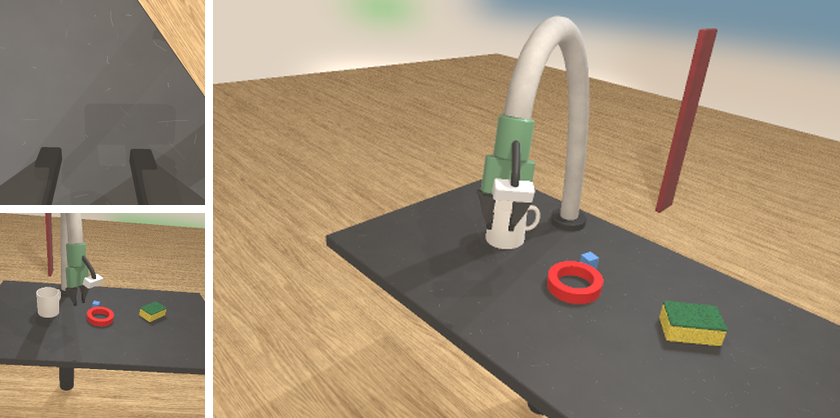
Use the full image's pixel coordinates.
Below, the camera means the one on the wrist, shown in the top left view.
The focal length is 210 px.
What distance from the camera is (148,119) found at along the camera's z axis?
26.3 centimetres

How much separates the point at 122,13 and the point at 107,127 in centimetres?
13.3

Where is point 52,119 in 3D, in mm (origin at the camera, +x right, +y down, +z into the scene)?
(-60, 20, 247)

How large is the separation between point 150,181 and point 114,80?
0.595 feet

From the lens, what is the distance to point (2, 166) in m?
0.25

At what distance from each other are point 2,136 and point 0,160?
0.03 metres

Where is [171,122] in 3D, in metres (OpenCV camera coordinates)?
(0.087, 0.025, 0.268)

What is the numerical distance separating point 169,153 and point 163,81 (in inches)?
3.79

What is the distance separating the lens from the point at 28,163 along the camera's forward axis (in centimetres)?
25.5

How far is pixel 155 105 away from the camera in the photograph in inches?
10.26

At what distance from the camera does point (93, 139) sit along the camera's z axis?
260 mm

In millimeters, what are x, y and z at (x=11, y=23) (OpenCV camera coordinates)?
(-97, -84, 219)

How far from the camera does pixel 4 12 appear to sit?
216 mm

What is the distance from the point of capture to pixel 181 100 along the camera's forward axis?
264 mm

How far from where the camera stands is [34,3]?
8.59 inches

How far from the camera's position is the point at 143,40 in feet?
0.79

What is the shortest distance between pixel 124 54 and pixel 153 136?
0.11m
